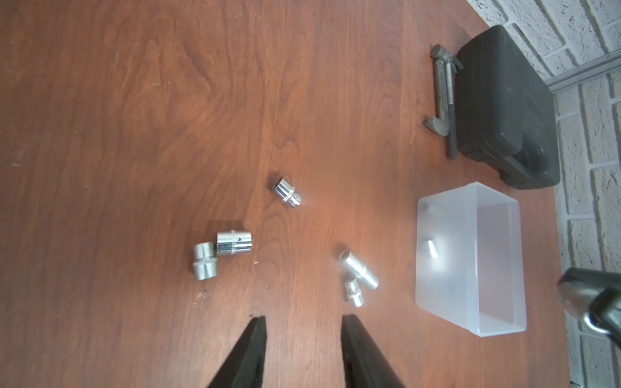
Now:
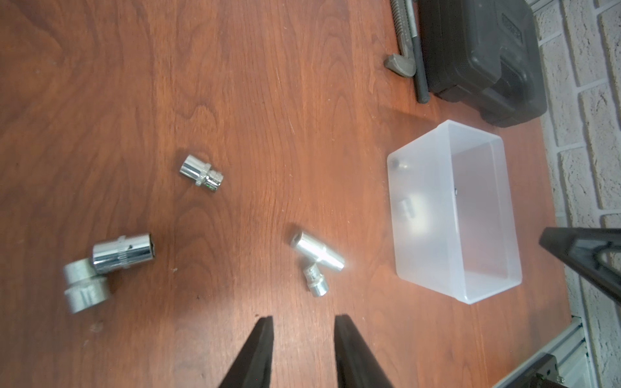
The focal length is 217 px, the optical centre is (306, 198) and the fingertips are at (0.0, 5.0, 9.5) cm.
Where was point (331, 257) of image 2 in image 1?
[368, 276]
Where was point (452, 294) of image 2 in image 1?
[466, 326]
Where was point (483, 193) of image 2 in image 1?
[498, 246]
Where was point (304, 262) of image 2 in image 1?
[347, 276]
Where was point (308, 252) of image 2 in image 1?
[352, 268]
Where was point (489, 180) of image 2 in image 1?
[504, 236]
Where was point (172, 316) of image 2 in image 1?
[249, 298]
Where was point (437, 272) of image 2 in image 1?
[453, 306]
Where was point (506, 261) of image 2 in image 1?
[513, 309]
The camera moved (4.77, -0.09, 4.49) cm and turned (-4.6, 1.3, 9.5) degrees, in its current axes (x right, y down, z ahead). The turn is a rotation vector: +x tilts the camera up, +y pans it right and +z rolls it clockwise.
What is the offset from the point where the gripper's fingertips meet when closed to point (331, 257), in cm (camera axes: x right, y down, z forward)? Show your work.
In image 1: (368, 276)
Lens distortion: small
Corrected for the turn = (368, 276) rotated by (4.6, -1.3, -9.5) degrees = (372, 246)
Shift in x = 372 - 331 = 41 px
Pixels from centre = 372 - 306 = 66 px
Depth = (focal length * move right - pixels from centre * move ahead) / shift = (217 * 4.77 - 66 * 4.49) / 41 = (1035.09 - 296.34) / 41 = 738.75 / 41 = 18.0 cm
Right of the camera ≈ 2.1 cm
Down from the camera ≈ 4.6 cm
Offset = (right, down, depth) - fingertips = (2.1, 4.6, 18.0) - (0.0, 5.0, 9.5) = (2.1, -0.4, 8.5) cm
Would closing now pinch that exact spot? no
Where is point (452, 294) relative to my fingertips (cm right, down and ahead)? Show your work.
In image 1: (466, 326)
Lens distortion: small, but non-square pixels can throw off triangulation
Depth by eye ≈ 18.1 cm
Right of the camera ≈ 12.2 cm
Down from the camera ≈ 7.5 cm
Offset = (right, down, depth) - fingertips = (12.2, 7.5, 18.1) - (0.0, 5.0, 9.5) = (12.2, 2.5, 8.6) cm
Would closing now pinch that exact spot? no
